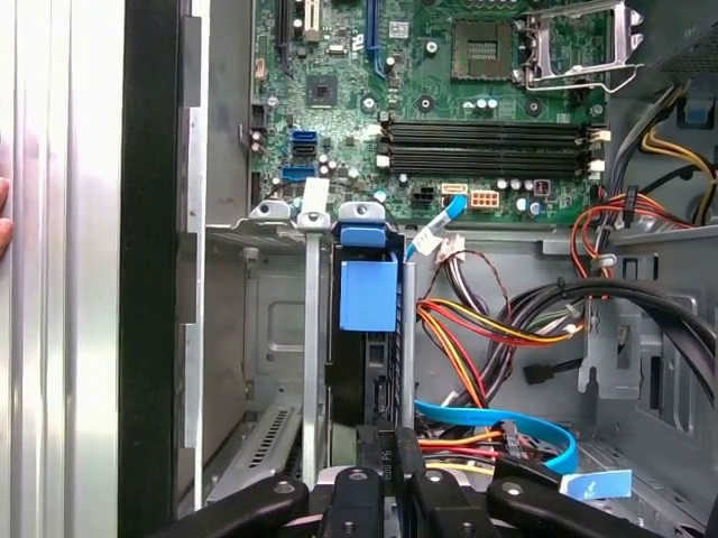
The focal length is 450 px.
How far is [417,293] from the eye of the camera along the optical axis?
31.4 cm

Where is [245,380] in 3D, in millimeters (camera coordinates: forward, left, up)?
(309, 80, -74)

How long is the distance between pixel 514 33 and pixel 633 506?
0.294 meters

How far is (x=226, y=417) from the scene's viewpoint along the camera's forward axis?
25.6 centimetres

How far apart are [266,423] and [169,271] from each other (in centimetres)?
15.6

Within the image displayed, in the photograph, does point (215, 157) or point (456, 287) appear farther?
point (456, 287)

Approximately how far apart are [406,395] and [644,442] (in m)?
0.178

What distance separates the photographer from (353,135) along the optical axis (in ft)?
0.996

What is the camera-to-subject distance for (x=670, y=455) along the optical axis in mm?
237

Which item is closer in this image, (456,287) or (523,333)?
(523,333)

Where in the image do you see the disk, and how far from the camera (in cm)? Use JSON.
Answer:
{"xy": [365, 359], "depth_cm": 17.1}

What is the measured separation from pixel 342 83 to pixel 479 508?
0.919 feet

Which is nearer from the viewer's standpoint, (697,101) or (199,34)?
(199,34)

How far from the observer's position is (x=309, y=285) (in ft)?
0.555

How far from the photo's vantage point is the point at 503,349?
25.8 centimetres

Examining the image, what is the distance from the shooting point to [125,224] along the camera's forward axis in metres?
0.149

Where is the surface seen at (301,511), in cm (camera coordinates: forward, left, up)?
(10.3, 1.4, -5.5)

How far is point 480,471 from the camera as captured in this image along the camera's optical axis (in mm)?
158
